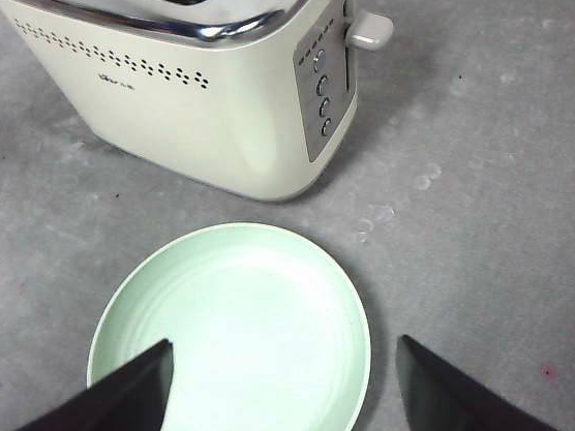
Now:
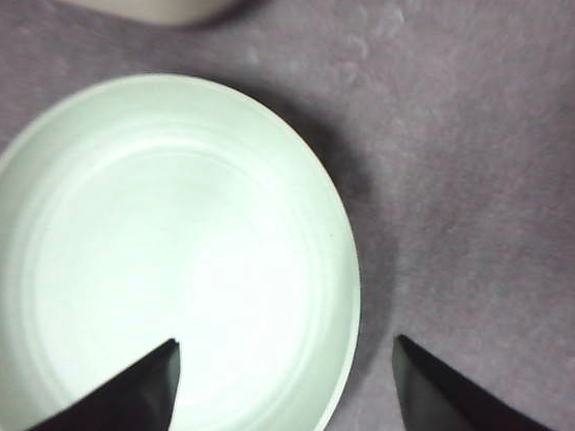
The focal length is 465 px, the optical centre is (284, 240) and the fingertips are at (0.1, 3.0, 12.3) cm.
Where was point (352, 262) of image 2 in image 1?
[365, 339]
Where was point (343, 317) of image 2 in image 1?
[358, 374]
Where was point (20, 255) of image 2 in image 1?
[135, 325]
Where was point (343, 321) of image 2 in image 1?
[359, 374]
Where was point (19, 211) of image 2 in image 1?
[142, 297]
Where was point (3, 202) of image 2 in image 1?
[133, 290]
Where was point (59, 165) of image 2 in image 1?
[175, 271]
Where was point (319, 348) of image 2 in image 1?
[340, 396]
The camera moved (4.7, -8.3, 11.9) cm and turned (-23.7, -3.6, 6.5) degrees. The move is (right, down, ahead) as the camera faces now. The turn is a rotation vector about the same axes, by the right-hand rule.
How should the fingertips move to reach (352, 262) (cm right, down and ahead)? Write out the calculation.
Same point in image 1: (365, 339)
Lens distortion: small
Without the rotation = (365, 339) rotated by (23.7, 3.6, -6.5) degrees = (396, 132)
Shift in y = 132 − 262 = -130 px
Pixels from centre = 132 − 240 = -108 px
Depth = (focal length × move down − pixels from centre × move ahead) ÷ shift = (465 × (-8.3) − (-108) × 11.9) ÷ (-130) = (-3859.5 − (-1285.2)) ÷ (-130) = -2574.3 ÷ (-130) = 19.8 cm
Right of the camera = (x − centre x) × depth ÷ focal length = (352 − 284) × 19.8 ÷ 465 = 2.9 cm
Down from the camera = (y − centre y) × depth ÷ focal length = (262 − 240) × 19.8 ÷ 465 = 0.9 cm
From the fingertips = (right, down, depth) − fingertips = (2.9, 0.9, 19.8) − (0.1, 3.0, 12.3) = (2.8, -2.1, 7.5) cm
Would closing now pinch that exact spot? no
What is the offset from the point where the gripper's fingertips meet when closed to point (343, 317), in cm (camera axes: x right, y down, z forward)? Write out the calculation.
Same point in image 1: (358, 374)
Lens distortion: small
Without the rotation = (358, 374) rotated by (23.7, 3.6, -6.5) degrees = (390, 168)
Shift in y = 168 − 317 = -149 px
Pixels from centre = 168 − 240 = -72 px
Depth = (focal length × move down − pixels from centre × move ahead) ÷ shift = (465 × (-8.3) − (-72) × 11.9) ÷ (-149) = (-3859.5 − (-856.8)) ÷ (-149) = -3002.7 ÷ (-149) = 20.2 cm
Right of the camera = (x − centre x) × depth ÷ focal length = (343 − 284) × 20.2 ÷ 465 = 2.6 cm
Down from the camera = (y − centre y) × depth ÷ focal length = (317 − 240) × 20.2 ÷ 465 = 3.3 cm
From the fingertips = (right, down, depth) − fingertips = (2.6, 3.3, 20.2) − (0.1, 3.0, 12.3) = (2.5, 0.3, 7.9) cm
Would closing now pinch that exact spot? no
